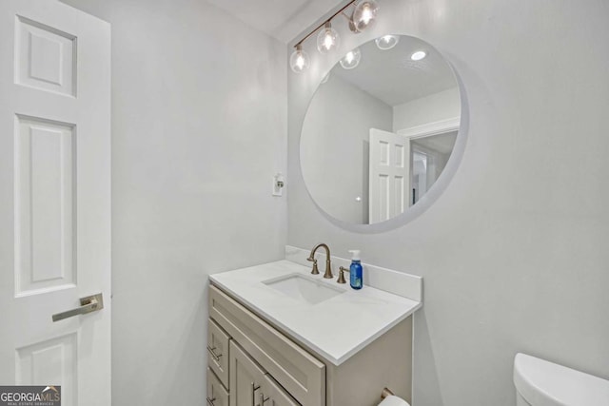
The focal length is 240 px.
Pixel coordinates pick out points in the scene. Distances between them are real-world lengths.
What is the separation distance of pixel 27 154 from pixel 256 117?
1073mm

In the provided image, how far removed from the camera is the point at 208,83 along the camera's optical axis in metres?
1.39

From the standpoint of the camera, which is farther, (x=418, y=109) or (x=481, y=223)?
(x=418, y=109)

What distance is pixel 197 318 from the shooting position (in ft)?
4.53

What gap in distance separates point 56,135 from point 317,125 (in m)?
1.22

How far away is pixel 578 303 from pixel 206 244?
1.56m

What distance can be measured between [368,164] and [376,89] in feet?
1.26

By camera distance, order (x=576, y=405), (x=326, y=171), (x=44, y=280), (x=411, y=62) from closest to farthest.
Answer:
(x=576, y=405) → (x=44, y=280) → (x=411, y=62) → (x=326, y=171)

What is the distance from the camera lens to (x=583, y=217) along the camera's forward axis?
723 millimetres

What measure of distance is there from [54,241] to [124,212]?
0.86 ft

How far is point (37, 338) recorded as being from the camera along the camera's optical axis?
87cm

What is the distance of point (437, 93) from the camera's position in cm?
103

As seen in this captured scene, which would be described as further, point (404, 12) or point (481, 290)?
point (404, 12)

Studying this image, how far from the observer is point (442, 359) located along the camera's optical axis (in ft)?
3.31

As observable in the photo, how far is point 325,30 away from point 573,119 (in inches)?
42.7

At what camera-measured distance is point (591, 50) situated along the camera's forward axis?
0.71m

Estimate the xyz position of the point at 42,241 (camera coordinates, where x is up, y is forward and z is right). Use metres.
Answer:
(-0.14, 0.89, -0.96)

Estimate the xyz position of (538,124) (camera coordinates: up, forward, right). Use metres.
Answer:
(0.26, 0.79, 0.77)

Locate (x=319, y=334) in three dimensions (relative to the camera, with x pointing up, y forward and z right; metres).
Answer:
(-0.44, 0.80, 0.05)

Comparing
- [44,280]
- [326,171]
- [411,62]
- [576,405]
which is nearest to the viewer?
[576,405]

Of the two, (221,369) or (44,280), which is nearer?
(44,280)

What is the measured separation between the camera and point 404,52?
113 centimetres

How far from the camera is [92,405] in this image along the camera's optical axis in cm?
98
